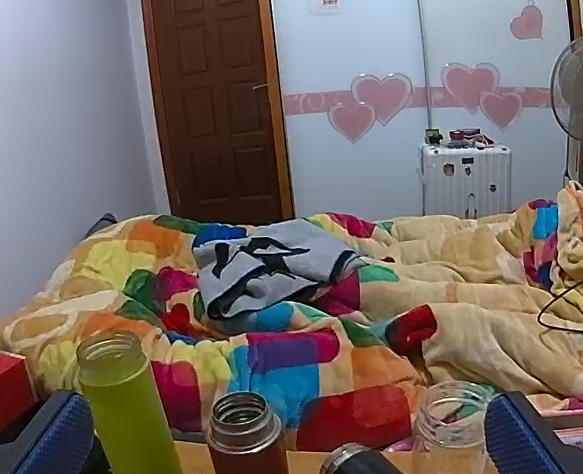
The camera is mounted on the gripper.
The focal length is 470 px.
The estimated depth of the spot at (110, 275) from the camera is 112.0 centimetres.
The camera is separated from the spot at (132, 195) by 283.5 centimetres.
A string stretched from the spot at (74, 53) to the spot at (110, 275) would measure 168.5 centimetres.
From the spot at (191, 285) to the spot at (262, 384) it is 52.2 centimetres.
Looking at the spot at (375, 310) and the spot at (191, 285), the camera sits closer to the spot at (375, 310).
